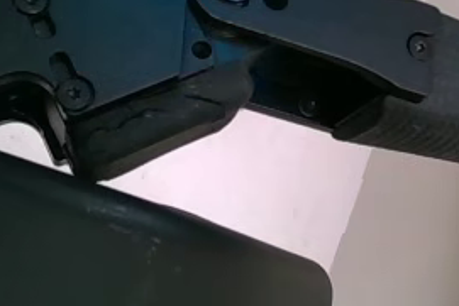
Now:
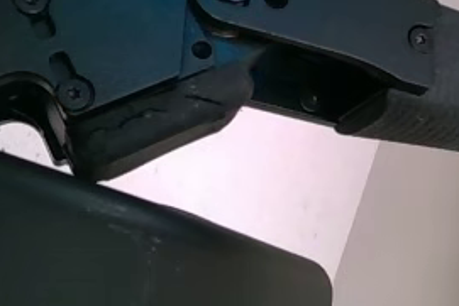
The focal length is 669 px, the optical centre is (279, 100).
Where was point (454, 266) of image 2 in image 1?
[447, 276]
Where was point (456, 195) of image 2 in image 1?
[450, 204]
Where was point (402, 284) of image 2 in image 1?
[394, 294]
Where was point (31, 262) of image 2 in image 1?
on the gripper
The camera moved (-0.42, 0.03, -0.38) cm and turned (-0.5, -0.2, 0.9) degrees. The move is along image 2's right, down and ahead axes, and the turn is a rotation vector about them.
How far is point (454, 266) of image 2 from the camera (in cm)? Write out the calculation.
Same point in image 1: (447, 276)
Lens distortion: small
Corrected for the turn = (447, 276) rotated by (0.5, 0.2, -0.9) degrees = (452, 267)
Disparity in x = 452 - 454 = -2 px, too small to triangulate
Depth by eye ~ 98.0 cm
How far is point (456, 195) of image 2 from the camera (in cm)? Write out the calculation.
Same point in image 1: (450, 204)
Lens distortion: small
Corrected for the turn = (450, 204) rotated by (0.5, 0.2, -0.9) degrees = (454, 195)
Disparity in x = 454 - 456 = -2 px, too small to triangulate
Depth by eye ~ 105.5 cm
